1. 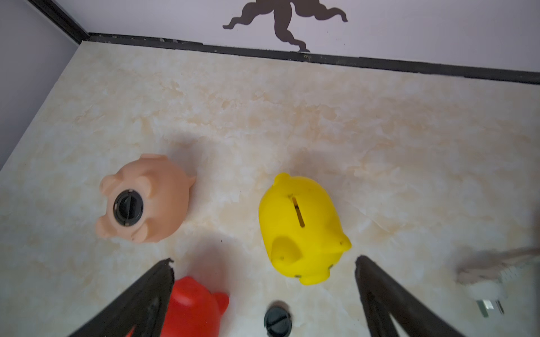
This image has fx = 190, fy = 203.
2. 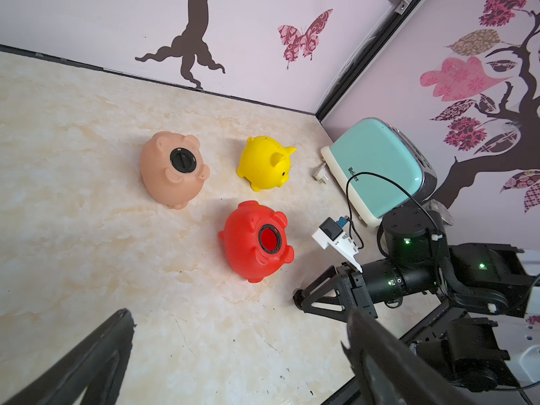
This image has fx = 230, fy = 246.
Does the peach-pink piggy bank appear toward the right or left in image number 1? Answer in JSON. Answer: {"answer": "left"}
